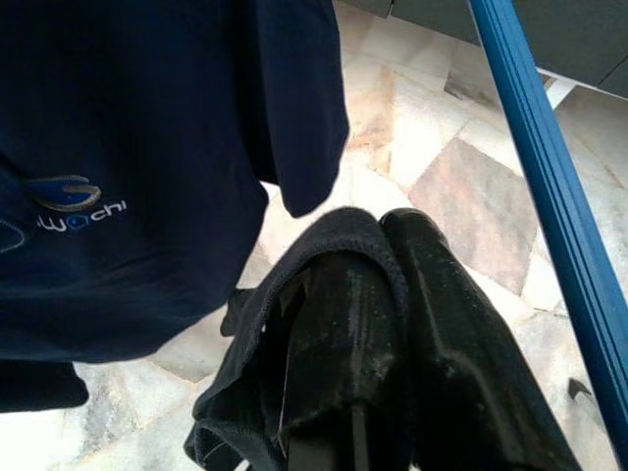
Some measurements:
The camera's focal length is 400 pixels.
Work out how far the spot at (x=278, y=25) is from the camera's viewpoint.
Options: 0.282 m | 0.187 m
0.187 m
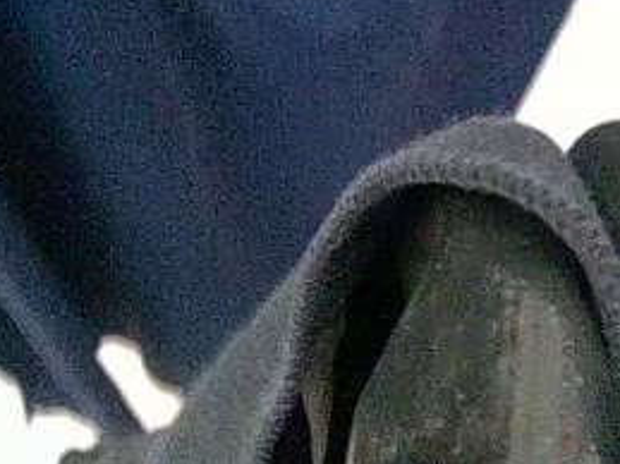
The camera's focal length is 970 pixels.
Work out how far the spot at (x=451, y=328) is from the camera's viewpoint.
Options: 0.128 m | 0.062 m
0.062 m
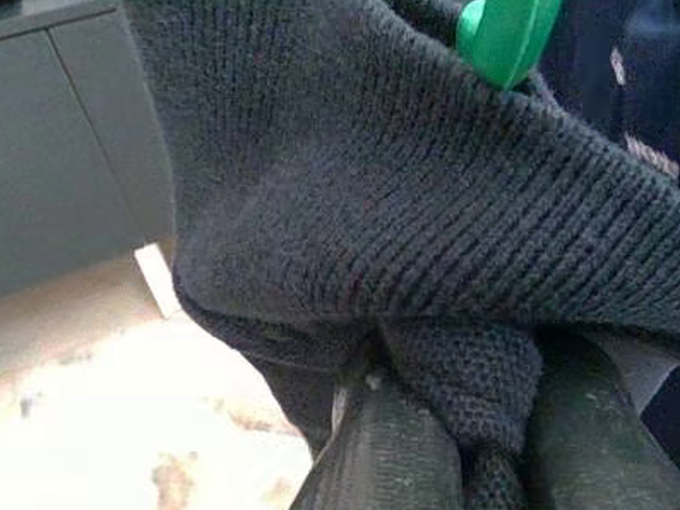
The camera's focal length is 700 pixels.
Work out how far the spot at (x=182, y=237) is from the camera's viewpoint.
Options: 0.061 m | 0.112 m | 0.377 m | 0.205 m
0.112 m
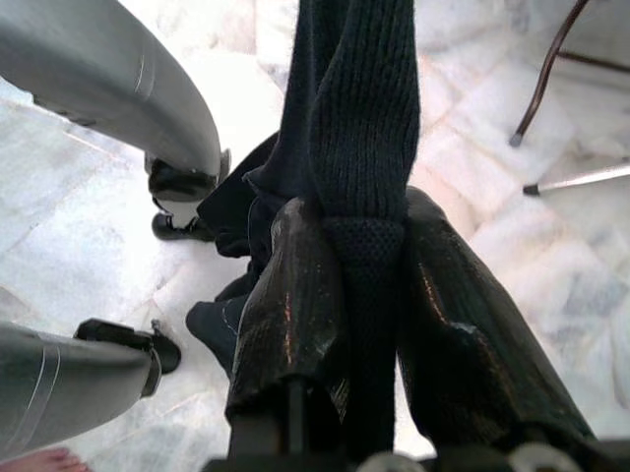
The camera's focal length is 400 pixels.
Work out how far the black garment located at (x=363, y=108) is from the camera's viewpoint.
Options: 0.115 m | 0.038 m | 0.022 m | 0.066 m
0.066 m
